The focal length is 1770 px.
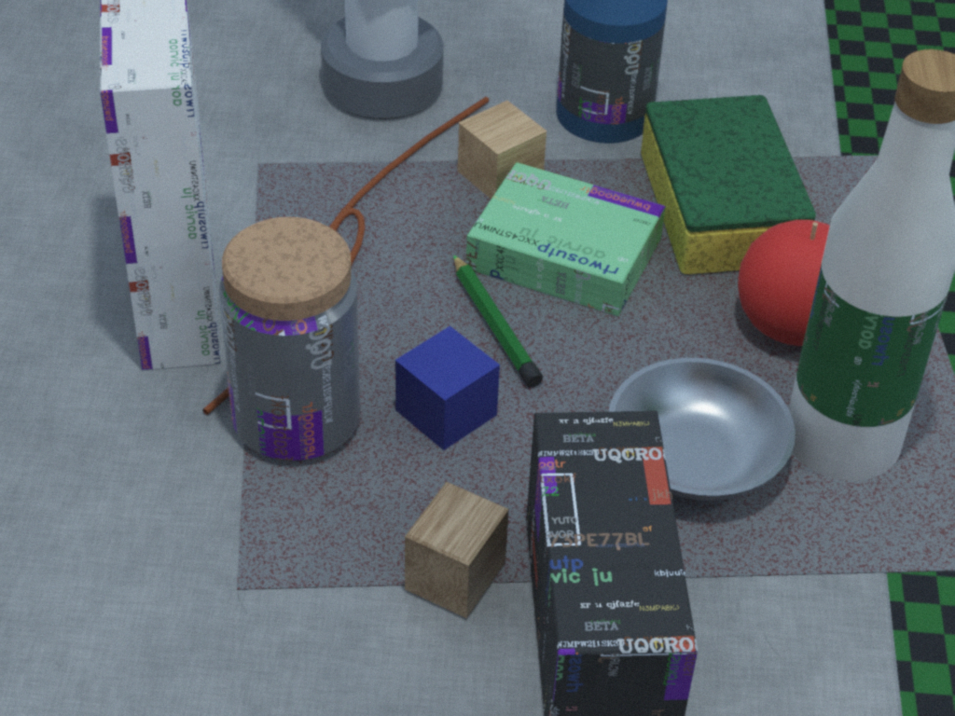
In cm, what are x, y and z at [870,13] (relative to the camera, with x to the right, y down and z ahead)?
(61.0, -53.5, 274.4)

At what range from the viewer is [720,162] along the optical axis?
100.9 cm

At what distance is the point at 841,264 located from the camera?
80.9 centimetres

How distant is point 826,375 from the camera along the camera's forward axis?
0.853 metres

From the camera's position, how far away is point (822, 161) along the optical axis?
3.521 ft

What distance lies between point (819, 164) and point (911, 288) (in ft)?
0.938

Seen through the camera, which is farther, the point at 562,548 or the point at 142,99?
the point at 142,99

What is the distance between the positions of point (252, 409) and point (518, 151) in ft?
0.825

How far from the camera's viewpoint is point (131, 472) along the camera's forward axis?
88.4cm

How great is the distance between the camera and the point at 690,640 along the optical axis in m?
0.725

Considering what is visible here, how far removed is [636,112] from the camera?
107.0 centimetres

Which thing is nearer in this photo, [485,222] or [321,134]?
[485,222]

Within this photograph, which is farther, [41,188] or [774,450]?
[41,188]

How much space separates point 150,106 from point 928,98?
348mm

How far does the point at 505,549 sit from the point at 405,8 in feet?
1.225

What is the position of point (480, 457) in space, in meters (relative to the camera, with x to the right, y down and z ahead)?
(0.002, 0.050, 0.897)

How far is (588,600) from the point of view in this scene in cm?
73.7
